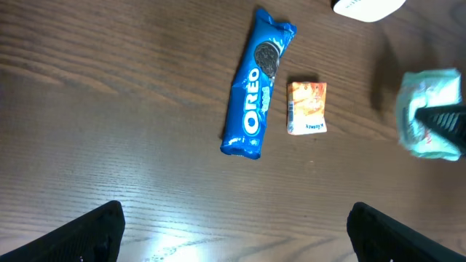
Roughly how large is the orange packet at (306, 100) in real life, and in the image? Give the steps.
Real size ≈ 7.2 cm
Endpoints: (306, 82), (306, 133)
Size in pixels = 133 − 82 = 51 px
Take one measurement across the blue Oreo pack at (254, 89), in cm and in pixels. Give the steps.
Real size ≈ 18.7 cm
Endpoints: (236, 154), (274, 21)
Size in pixels = √((274 − 236)² + (154 − 21)²) = 138 px
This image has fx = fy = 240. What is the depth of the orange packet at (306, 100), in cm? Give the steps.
Depth = focal length × real size ÷ size in pixels = 240 × 7.2 ÷ 51 = 33.9 cm
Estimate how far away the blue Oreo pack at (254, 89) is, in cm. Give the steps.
Depth = focal length × real size ÷ size in pixels = 240 × 18.7 ÷ 138 = 32.5 cm
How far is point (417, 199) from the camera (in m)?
0.452
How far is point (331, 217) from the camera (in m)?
0.398
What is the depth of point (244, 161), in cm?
34.5
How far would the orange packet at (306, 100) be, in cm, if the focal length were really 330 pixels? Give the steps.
Depth = focal length × real size ÷ size in pixels = 330 × 7.2 ÷ 51 = 46.6 cm
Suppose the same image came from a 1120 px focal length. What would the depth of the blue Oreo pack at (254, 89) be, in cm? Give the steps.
Depth = focal length × real size ÷ size in pixels = 1120 × 18.7 ÷ 138 = 151.8 cm
